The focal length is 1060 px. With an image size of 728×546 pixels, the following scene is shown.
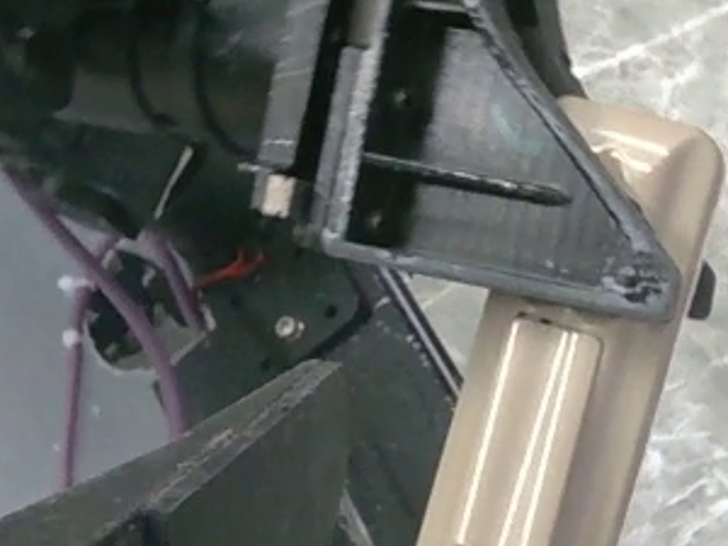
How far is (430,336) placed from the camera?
495mm

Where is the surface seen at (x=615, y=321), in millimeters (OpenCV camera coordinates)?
(59, 12, 243)

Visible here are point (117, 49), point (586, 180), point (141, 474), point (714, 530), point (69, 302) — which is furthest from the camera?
point (69, 302)

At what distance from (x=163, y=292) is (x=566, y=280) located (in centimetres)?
36.2

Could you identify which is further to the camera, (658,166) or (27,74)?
(27,74)

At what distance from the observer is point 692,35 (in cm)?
47.4

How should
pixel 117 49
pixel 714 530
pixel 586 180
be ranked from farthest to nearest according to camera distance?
pixel 714 530
pixel 117 49
pixel 586 180

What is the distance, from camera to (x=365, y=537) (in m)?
0.469

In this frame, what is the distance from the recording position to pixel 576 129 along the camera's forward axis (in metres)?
0.251

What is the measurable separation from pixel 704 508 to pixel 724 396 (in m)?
0.045

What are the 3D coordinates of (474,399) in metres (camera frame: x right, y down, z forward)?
(0.028, 0.031, 0.262)

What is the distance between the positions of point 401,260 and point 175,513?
15.5cm

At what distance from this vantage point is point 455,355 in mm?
482

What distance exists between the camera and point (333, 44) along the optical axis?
0.260 m

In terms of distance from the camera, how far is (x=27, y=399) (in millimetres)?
604

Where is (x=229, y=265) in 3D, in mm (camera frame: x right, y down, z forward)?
(-63, -4, 550)

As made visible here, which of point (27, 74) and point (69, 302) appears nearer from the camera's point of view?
point (27, 74)

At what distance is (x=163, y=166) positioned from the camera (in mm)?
472

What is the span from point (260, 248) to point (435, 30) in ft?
0.985

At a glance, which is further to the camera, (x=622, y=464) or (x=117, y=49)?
(x=117, y=49)

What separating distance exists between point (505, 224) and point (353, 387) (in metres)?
0.266

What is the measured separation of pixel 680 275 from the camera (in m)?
0.230

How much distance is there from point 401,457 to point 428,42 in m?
0.258
